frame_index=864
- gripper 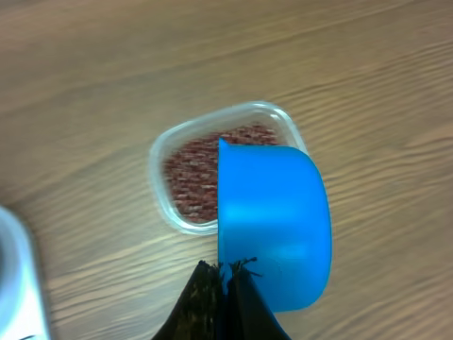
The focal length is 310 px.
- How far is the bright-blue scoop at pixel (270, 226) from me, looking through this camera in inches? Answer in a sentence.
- I'd say 4.5 in.
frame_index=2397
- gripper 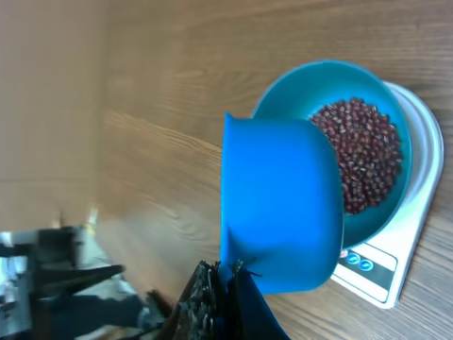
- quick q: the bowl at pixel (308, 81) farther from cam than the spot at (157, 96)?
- no
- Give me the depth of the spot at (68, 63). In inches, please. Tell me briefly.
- Close to 31.9 in.
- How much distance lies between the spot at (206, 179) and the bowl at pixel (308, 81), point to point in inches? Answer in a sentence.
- It's about 11.7 in.
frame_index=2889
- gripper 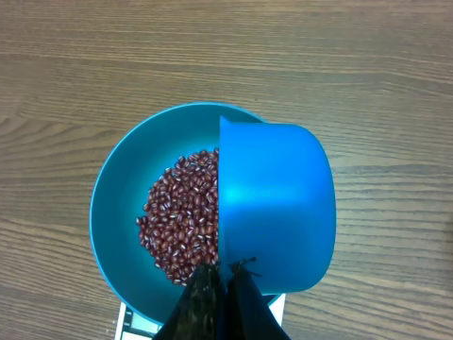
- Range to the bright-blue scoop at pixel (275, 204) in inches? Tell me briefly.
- About 3.8 in from the camera.
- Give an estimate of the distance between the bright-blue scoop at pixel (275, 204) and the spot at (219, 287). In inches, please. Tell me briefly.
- About 1.3 in apart.
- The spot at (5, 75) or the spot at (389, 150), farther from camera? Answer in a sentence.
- The spot at (5, 75) is more distant.
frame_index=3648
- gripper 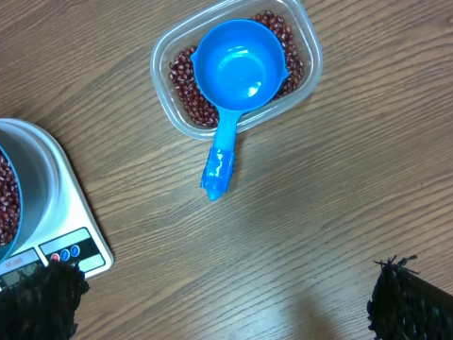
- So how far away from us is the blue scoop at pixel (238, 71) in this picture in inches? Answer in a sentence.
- It's roughly 12.8 in from the lens.
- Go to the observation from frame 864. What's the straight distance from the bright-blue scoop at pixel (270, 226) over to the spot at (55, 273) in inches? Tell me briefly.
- Around 12.5 in.
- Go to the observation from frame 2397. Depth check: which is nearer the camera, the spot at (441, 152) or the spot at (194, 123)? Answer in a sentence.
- That would be the spot at (441, 152).
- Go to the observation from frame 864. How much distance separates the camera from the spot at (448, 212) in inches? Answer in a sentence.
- The camera is 15.4 in from the spot at (448, 212).
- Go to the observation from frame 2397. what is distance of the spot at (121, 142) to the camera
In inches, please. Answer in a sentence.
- It's roughly 32.3 in from the lens.
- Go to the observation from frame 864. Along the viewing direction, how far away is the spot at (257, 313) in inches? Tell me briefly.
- Looks like 2.5 in.
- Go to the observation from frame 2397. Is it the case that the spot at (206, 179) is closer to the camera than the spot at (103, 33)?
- yes
